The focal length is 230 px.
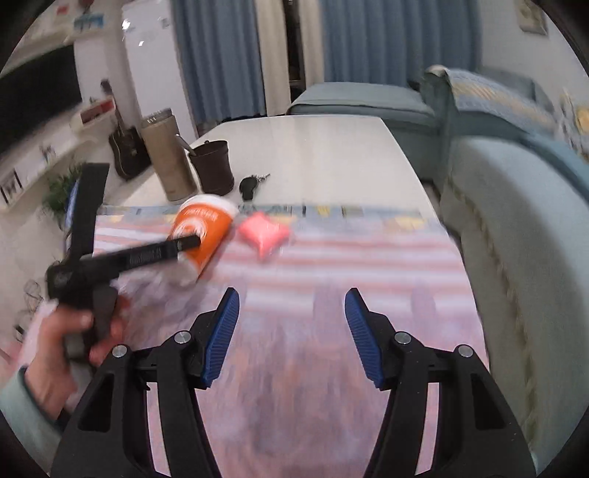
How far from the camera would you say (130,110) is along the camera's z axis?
144.5 cm

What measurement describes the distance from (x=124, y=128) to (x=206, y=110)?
0.865 metres

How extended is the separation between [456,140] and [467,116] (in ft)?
0.393

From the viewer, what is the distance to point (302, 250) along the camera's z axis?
27.9cm

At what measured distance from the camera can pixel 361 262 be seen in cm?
25.4

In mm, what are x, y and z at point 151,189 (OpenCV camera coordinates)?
(-364, -128, 490)

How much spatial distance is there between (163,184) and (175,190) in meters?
0.029

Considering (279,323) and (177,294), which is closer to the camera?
(279,323)

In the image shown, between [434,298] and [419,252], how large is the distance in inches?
2.64

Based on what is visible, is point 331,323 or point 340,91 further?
point 340,91

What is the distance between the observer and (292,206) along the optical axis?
35.7 centimetres

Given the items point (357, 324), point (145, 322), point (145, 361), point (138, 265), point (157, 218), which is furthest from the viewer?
point (157, 218)

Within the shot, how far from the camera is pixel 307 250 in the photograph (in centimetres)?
27.9

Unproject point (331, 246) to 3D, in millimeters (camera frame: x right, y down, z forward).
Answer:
(46, 9, 280)

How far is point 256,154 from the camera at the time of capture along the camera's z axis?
0.554 m

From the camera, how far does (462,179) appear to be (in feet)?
2.136

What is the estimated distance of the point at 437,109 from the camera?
2.570 feet

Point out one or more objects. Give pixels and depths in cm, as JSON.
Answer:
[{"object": "pink packet", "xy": [263, 234], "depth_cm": 27.7}]
